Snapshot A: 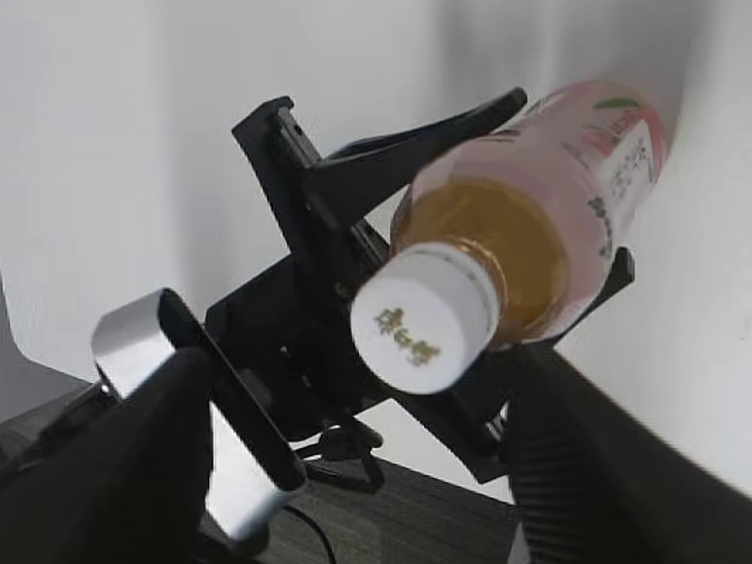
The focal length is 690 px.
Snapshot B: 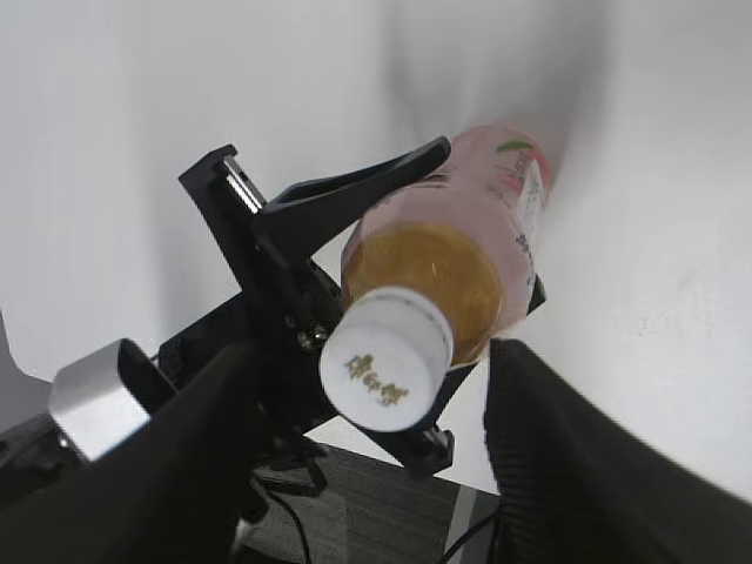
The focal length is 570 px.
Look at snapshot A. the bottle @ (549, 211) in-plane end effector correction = 0.043 m right; 0.016 m up
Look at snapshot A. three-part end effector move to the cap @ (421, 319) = 0.012 m right; 0.008 m up; 0.011 m forward
